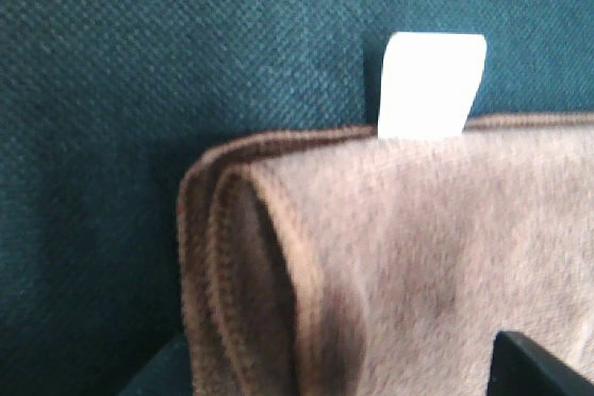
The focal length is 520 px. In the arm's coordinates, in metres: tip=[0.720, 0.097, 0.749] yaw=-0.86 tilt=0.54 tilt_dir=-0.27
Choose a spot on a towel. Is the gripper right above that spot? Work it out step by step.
Towel: pixel (476, 231)
Going straight down, the gripper lands at: (305, 348)
Gap right in the picture ≈ 0.053 m
Gap up in the picture ≈ 0.031 m
Picture right, in the arm's axes = (cos(yaw), sin(yaw)) = (cos(-0.86), sin(-0.86)) = (0.652, -0.758)
Picture up, in the arm's axes = (-sin(yaw), cos(yaw)) = (0.758, 0.652)
Move = gap right × picture right + gap up × picture up = 0.053 × (0.652, -0.758) + 0.031 × (0.758, 0.652) = (0.058, -0.020) m
Goal = tip + move = (0.720, 0.097) + (0.058, -0.020) = (0.778, 0.077) m
Length of the move = √(0.058² + (-0.020)²) = 0.061 m
Lined up (within 0.02 m)? 0.061 ≥ 0.02, so no
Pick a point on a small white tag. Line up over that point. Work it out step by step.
Small white tag: pixel (424, 100)
Going straight down, the gripper lands at: (305, 348)
Gap right in the picture ≈ 0.034 m
Gap up in the picture ≈ 0.067 m
Picture right, in the arm's axes = (cos(yaw), sin(yaw)) = (cos(-0.86), sin(-0.86)) = (0.652, -0.758)
Picture up, in the arm's axes = (-sin(yaw), cos(yaw)) = (0.758, 0.652)
Move = gap right × picture right + gap up × picture up = 0.034 × (0.652, -0.758) + 0.067 × (0.758, 0.652) = (0.073, 0.018) m
Goal = tip + move = (0.720, 0.097) + (0.073, 0.018) = (0.793, 0.115) m
Length of the move = √(0.073² + 0.018²) = 0.075 m
Already lined up (within 0.02 m)? 0.075 ≥ 0.02, so no
